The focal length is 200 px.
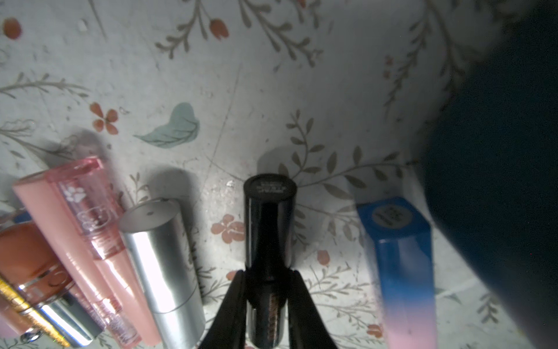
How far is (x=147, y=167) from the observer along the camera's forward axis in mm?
85

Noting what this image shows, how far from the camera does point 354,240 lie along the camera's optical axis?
90 millimetres

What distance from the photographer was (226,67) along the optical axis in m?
0.067

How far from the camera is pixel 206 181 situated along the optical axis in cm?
8.5

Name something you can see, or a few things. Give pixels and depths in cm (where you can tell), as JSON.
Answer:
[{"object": "black lipstick", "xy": [268, 230]}, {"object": "silver tube", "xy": [162, 266], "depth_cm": 8.0}]

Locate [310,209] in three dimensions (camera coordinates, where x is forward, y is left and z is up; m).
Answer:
(0.086, -0.017, -0.016)

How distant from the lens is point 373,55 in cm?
6.2

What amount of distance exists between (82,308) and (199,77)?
13.2cm

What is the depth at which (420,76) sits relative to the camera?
63mm

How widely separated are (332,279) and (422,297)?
0.125ft

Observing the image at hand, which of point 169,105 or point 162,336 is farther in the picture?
point 162,336

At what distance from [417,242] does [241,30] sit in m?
0.086

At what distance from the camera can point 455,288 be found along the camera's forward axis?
0.096 m

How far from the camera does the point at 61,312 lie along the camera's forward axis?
0.335 ft

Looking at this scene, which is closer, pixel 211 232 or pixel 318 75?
pixel 318 75

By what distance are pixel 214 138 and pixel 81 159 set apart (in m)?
0.061

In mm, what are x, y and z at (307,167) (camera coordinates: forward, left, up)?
(78, -15, 1)
